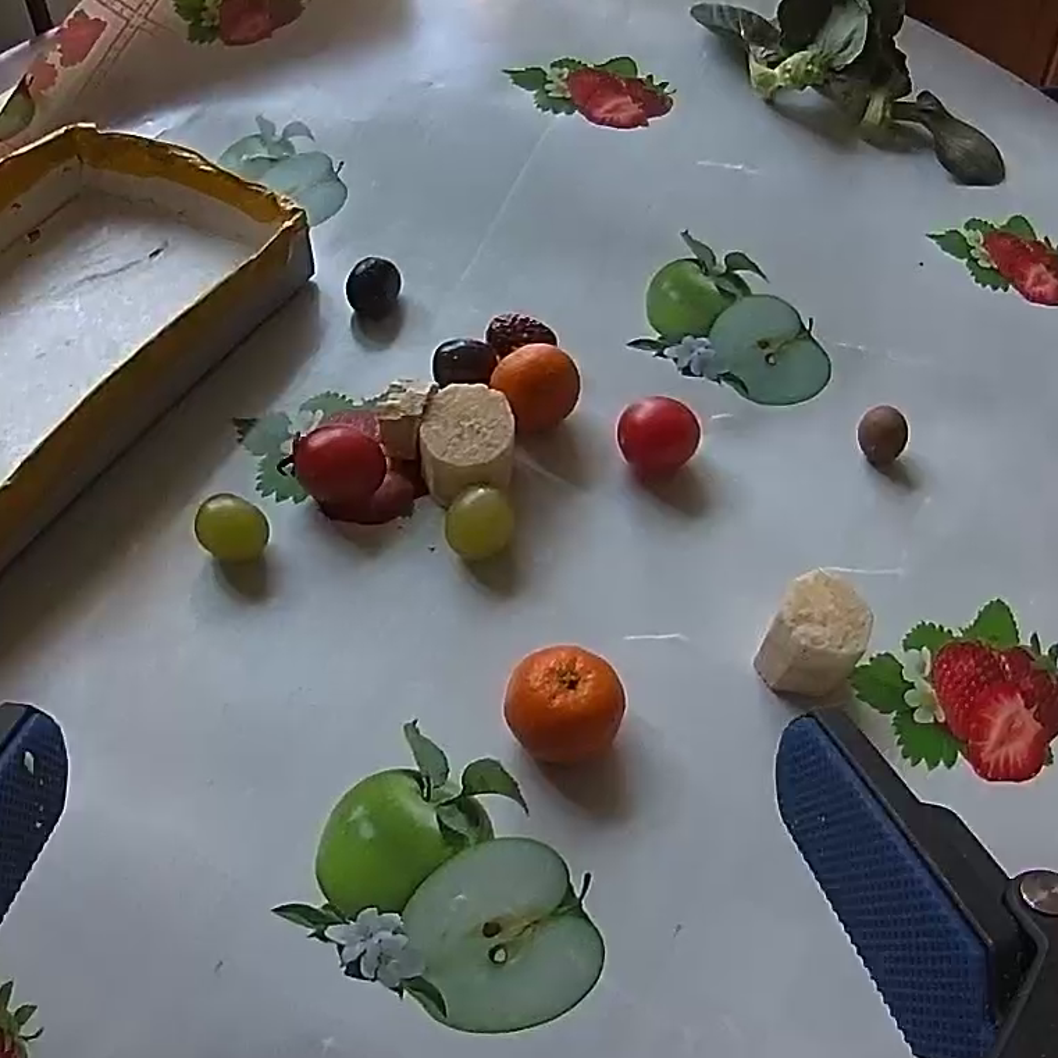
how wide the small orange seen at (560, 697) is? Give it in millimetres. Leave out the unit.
35
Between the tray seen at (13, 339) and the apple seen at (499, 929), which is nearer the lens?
apple
